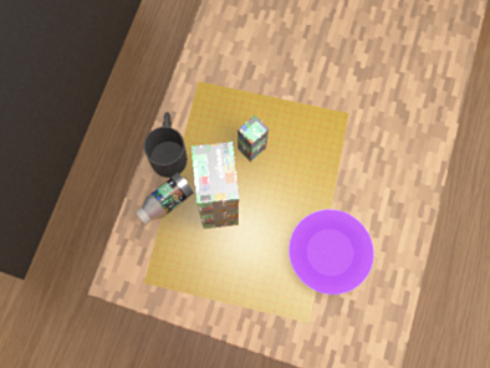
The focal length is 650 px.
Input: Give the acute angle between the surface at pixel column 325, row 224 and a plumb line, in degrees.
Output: around 65 deg
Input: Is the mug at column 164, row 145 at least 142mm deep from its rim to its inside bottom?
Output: no
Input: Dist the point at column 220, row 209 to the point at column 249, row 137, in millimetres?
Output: around 145mm
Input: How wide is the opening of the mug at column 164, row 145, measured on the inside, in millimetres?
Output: around 67mm
